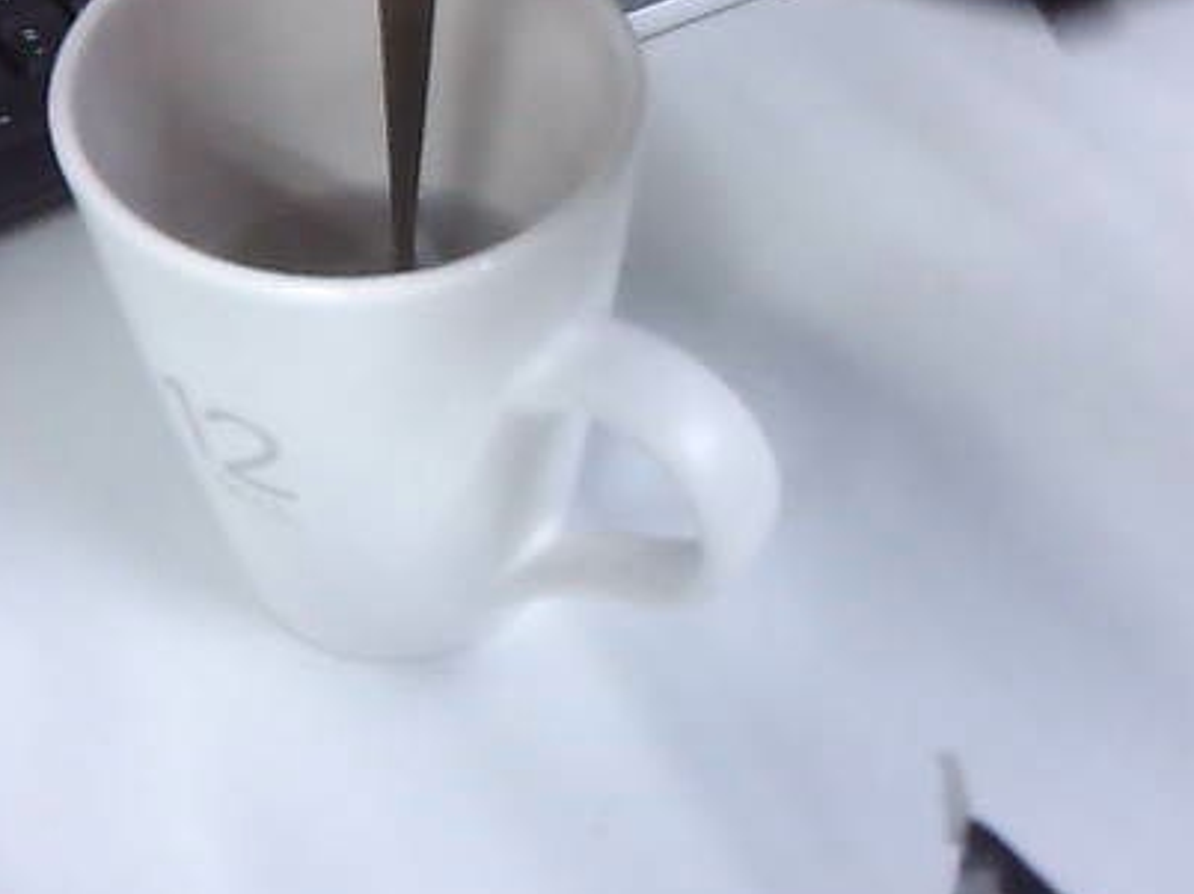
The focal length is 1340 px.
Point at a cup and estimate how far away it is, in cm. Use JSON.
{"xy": [381, 423], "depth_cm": 18.7}
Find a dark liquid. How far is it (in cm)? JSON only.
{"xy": [337, 236], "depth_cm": 23.5}
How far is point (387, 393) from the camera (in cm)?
18.2
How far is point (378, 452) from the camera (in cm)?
19.5
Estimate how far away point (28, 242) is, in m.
0.334
